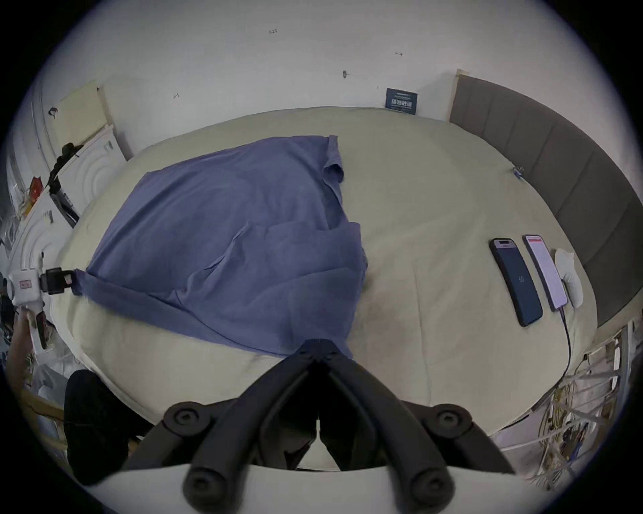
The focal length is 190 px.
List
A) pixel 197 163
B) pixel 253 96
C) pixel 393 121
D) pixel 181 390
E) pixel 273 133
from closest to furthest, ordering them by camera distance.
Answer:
pixel 181 390 → pixel 197 163 → pixel 273 133 → pixel 393 121 → pixel 253 96

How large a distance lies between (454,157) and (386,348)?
1.660 feet

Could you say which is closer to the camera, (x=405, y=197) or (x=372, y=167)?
(x=405, y=197)

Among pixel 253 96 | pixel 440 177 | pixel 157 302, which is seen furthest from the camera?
pixel 253 96

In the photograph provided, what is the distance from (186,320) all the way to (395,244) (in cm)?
27.5

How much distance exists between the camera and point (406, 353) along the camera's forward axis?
0.160 m

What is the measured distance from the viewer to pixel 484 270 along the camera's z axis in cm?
20.5

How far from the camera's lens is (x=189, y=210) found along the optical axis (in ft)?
0.915

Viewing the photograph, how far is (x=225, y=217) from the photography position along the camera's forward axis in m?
0.263

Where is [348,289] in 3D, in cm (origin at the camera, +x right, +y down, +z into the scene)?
(2.7, 3.2, 18.9)

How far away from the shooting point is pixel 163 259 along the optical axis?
223 millimetres

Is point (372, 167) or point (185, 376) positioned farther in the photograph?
point (372, 167)

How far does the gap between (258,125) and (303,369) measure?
0.804 metres

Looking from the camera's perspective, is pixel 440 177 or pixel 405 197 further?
pixel 440 177

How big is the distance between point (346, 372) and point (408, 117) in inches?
37.21

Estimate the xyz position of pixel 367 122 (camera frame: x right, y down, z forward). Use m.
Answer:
(0.159, -0.472, 0.544)

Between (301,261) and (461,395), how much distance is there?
0.232 meters

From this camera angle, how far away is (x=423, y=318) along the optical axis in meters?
0.178

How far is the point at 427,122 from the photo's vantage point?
0.591 meters

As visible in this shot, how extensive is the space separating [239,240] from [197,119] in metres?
1.172

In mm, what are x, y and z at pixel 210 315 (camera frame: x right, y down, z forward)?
(-124, 64, 182)

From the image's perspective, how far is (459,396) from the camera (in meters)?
0.125

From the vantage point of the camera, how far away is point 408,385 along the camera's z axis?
14.2cm
